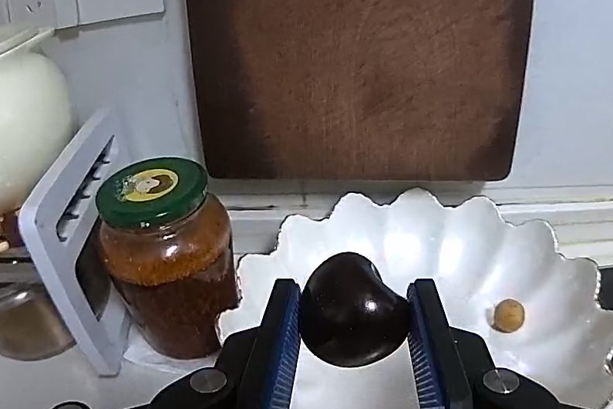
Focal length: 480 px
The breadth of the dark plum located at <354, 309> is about 1.1 in.
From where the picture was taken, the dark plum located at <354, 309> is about 4.3 in away.
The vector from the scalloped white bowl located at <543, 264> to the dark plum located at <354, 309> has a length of 12.4 in.
